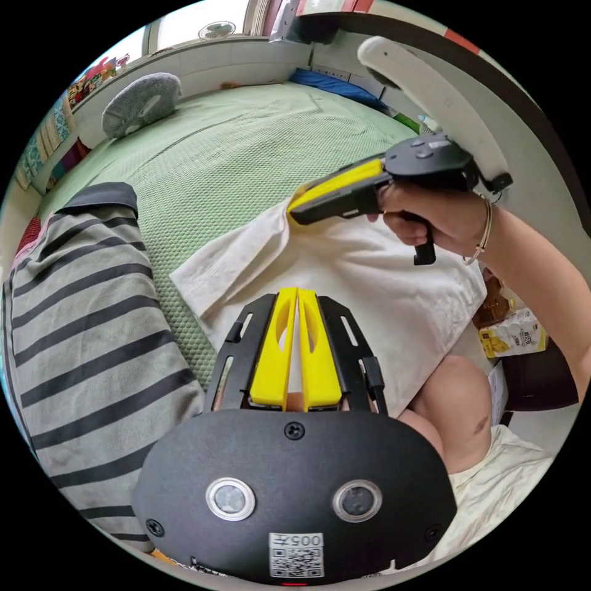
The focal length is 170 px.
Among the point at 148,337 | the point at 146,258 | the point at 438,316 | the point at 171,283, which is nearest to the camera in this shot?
the point at 148,337

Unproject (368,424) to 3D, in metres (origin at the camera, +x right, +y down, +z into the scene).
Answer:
(0.024, 0.042, 0.047)

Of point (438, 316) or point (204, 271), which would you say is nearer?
point (204, 271)

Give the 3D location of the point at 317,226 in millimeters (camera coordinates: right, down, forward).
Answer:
(30, -108, 239)

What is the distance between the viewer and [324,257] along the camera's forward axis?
0.235 metres

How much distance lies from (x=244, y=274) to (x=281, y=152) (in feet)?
1.028

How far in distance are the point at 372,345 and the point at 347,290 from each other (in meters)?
0.081

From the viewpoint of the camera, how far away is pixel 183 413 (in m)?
0.102

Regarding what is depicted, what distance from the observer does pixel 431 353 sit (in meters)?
0.230

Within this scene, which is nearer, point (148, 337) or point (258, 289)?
point (148, 337)

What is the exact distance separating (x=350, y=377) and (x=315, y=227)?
0.715 ft

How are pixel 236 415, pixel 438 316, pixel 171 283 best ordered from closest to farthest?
pixel 236 415 → pixel 171 283 → pixel 438 316

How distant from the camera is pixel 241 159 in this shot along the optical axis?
0.900ft

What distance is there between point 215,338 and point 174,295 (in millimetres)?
84

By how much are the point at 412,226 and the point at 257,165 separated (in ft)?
1.027

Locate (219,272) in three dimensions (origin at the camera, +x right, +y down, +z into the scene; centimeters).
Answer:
(-9.5, -3.4, 19.6)

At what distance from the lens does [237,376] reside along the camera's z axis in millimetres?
68

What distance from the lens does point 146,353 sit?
10.9cm

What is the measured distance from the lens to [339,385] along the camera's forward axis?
0.068m

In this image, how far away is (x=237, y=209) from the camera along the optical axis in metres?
0.244

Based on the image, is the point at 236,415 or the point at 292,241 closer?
the point at 236,415

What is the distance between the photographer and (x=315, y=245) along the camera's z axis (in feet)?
0.770

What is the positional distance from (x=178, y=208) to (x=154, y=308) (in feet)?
0.651
